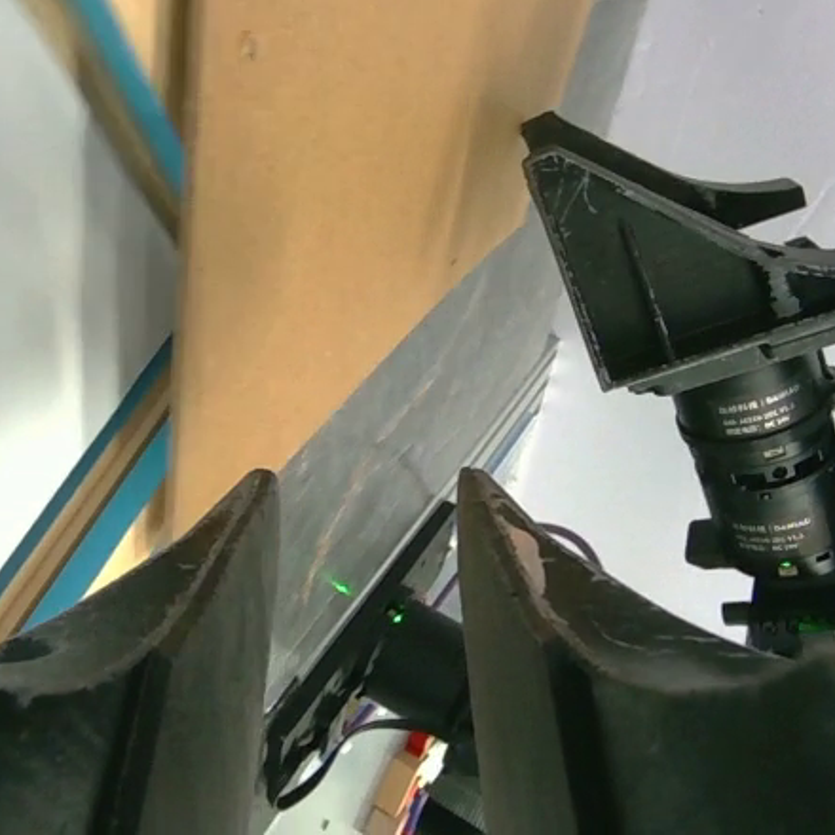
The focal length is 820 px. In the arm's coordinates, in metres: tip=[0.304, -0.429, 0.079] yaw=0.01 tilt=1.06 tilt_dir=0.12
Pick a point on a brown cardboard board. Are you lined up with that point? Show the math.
Brown cardboard board: at (382, 33)
Where the gripper would land, going straight down: (96, 366)
Offset right in the image ≈ 0.094 m
Offset up in the image ≈ 0.038 m
Image right, in the arm's axes = (cos(yaw), sin(yaw)) = (cos(0.01), sin(0.01)) = (1.000, 0.010)
Image up, in the arm's axes = (-sin(yaw), cos(yaw)) = (-0.010, 1.000)
Move = offset right × image right + offset up × image up = 0.094 × (1.000, 0.010) + 0.038 × (-0.010, 1.000) = (0.094, 0.039) m
Goal = tip + move = (0.304, -0.429) + (0.094, 0.039) = (0.398, -0.390) m
Distance to move = √(0.094² + 0.039²) = 0.102 m
Lined up (within 0.02 m)? 0.102 ≥ 0.02, so no
